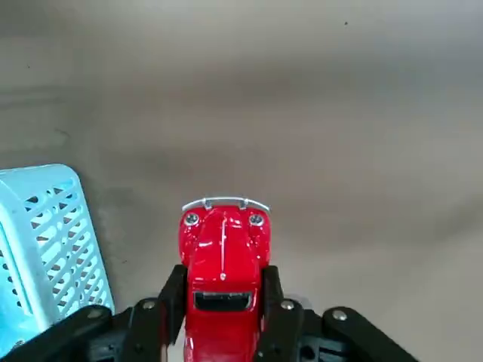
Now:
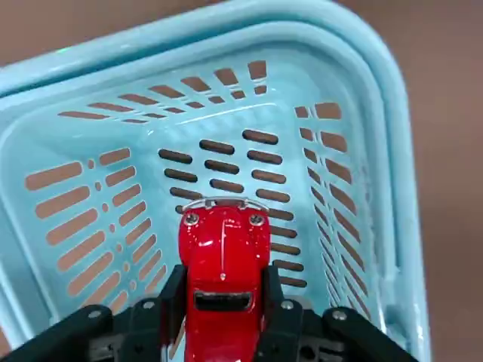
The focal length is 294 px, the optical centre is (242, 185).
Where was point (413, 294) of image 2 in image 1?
[38, 323]
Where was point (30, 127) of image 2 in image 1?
out of view
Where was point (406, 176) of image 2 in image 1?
[19, 261]
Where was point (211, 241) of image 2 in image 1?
moved
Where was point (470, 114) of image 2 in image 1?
[206, 189]
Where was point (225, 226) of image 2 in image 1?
moved
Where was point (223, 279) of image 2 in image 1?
moved
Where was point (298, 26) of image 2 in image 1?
out of view
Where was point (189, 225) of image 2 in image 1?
moved
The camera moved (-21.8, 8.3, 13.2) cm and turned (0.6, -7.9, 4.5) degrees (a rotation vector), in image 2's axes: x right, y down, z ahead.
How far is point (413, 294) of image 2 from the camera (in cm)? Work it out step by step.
In image 1: (38, 323)
Lens distortion: small
With the camera's turn undone = (38, 323) rotated by (-0.6, 7.9, -4.5) degrees = (103, 329)
Shift in x = 103 − 413 = -310 px
Pixels from centre = 103 − 242 = -139 px
Depth = (focal length × move right − pixels from centre × move ahead) / shift = (294 × (-21.8) − (-139) × 13.2) / (-310) = (-6409.2 − (-1834.8)) / (-310) = -4574.4 / (-310) = 14.8 cm
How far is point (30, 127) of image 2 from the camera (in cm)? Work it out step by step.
In image 1: out of view, so can't triangulate
Depth ≈ 16.8 cm
